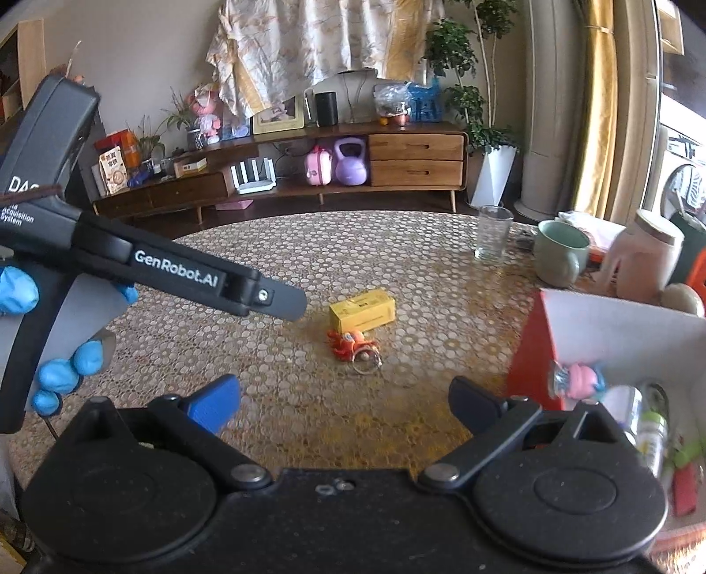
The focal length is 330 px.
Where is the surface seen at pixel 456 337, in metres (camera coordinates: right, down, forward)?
(0.124, 0.041, 0.363)

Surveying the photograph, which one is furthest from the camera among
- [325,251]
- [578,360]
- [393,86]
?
[393,86]

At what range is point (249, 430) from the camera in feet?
0.938

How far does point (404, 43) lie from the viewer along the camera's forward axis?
4.448ft

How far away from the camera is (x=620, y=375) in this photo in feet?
0.848

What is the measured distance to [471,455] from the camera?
0.061 metres

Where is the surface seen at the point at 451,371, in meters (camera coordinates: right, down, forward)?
(0.108, 0.072, 0.326)

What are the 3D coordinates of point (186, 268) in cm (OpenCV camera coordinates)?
(-5.8, -1.2, 10.8)

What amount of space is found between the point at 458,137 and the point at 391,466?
1.656 metres

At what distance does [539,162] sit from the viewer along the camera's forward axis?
145.5cm

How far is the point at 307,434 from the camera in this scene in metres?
0.281

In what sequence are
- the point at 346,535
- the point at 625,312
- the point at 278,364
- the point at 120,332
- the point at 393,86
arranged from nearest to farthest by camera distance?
1. the point at 346,535
2. the point at 625,312
3. the point at 278,364
4. the point at 120,332
5. the point at 393,86

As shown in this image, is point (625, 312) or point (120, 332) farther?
point (120, 332)

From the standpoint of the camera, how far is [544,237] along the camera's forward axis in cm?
38.9

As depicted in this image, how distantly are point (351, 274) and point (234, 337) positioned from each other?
191mm

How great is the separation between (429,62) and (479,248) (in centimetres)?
151.4

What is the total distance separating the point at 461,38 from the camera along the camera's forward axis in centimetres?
120.6

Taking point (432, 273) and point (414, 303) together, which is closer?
point (414, 303)

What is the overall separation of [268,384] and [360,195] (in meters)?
1.766

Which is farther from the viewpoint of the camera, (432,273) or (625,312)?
(432,273)

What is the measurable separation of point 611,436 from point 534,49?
1909 millimetres

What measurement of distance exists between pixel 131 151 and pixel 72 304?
8.209ft

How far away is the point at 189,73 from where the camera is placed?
1547 millimetres
